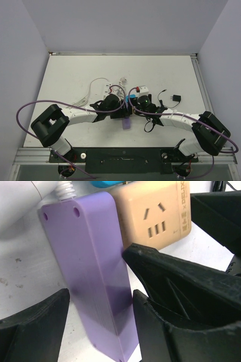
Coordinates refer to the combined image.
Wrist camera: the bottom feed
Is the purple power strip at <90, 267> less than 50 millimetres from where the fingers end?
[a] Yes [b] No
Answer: a
